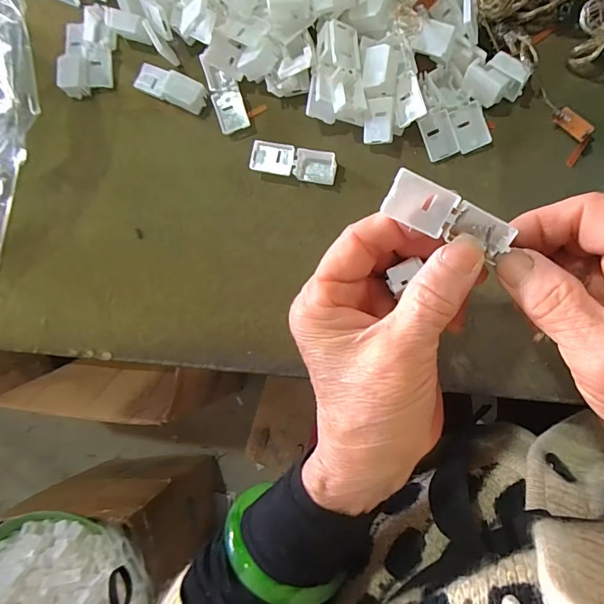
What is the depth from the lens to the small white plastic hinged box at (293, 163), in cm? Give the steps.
Edge pixels: (249, 155), (336, 170)
Physical size across the line of sight ~ 5.8 cm
Size in pixels = sqrt((336 - 249)**2 + (170 - 155)**2) = 88 px
Focal length ~ 410 px
Distance = focal length * physical size / size in pixels = 410 * 5.8 / 88 = 27.0 cm
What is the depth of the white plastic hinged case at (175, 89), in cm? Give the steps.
Edge pixels: (138, 73), (206, 102)
Physical size across the line of sight ~ 5.1 cm
Size in pixels = sqrt((206 - 138)**2 + (102 - 73)**2) = 74 px
Distance = focal length * physical size / size in pixels = 410 * 5.1 / 74 = 28.3 cm
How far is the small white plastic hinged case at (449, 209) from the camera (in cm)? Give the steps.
Edge pixels: (388, 191), (509, 251)
Physical size across the line of sight ~ 5.5 cm
Size in pixels = sqrt((509 - 388)**2 + (251 - 191)**2) = 135 px
Distance = focal length * physical size / size in pixels = 410 * 5.5 / 135 = 16.7 cm
